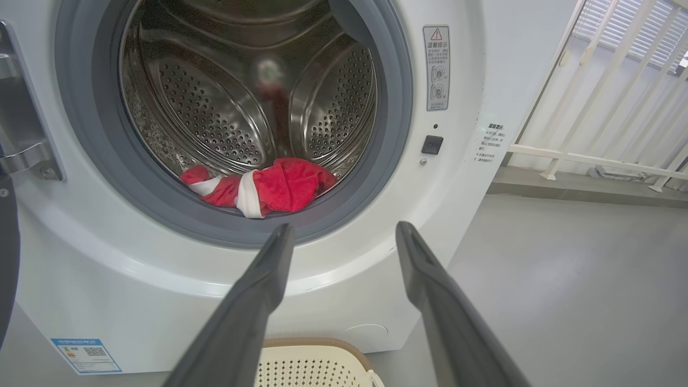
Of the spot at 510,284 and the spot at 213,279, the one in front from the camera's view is the spot at 213,279.
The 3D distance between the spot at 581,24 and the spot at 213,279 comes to 1484 mm.
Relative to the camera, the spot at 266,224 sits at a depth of 365 mm.
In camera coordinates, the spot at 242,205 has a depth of 365 mm.
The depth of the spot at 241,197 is 364 mm.
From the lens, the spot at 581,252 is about 956 mm away.
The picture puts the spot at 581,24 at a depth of 969 mm.
